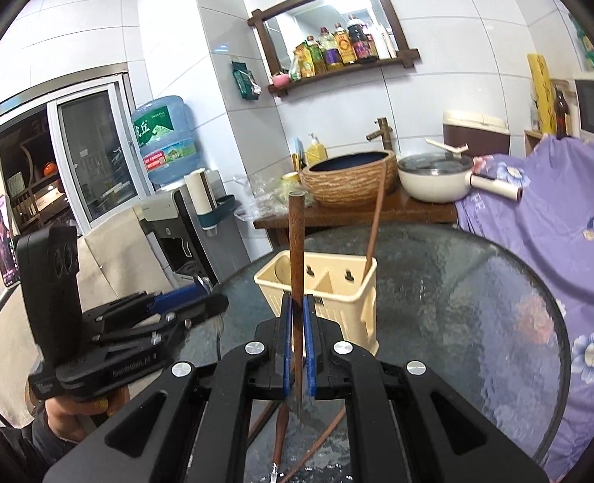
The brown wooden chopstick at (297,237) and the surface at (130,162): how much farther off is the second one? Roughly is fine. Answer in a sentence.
It's 85 centimeters farther away.
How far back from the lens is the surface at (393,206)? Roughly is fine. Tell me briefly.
Maybe 75 centimeters.
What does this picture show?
A black gripper holds a brown wooden stick in front of a cream plastic basket on a round glass table, with another hand-held gripper at the left and a washbasin and a pan behind.
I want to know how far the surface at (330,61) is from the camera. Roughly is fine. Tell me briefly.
Close to 84 centimeters.
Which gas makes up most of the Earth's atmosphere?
Nitrogen
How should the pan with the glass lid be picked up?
Hold it firmly by its long handle and keep it level so the lid doesn't slide off.
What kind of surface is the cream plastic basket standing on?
A round glass tabletop
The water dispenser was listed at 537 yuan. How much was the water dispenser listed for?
537 yuan
